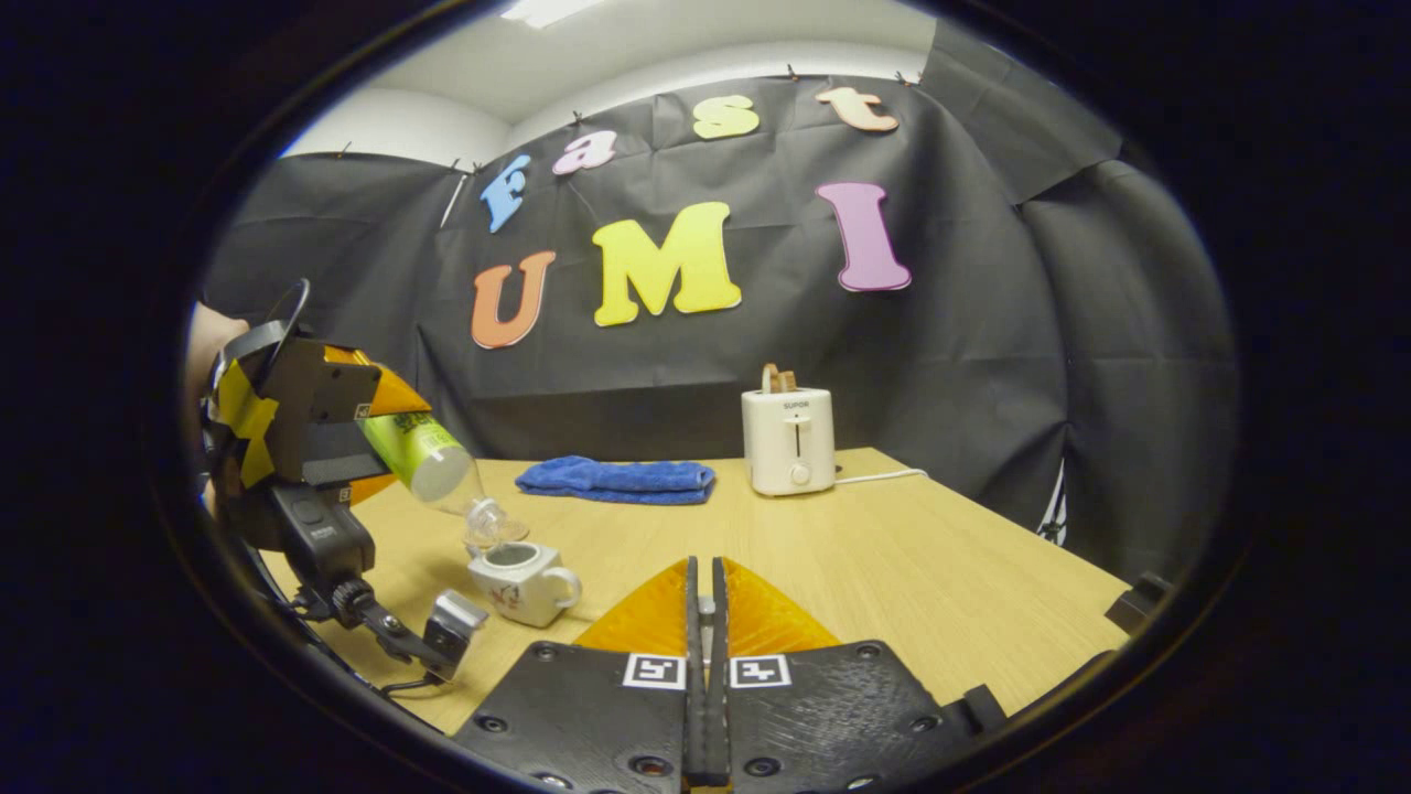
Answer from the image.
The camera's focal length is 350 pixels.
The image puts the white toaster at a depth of 18.8 inches.
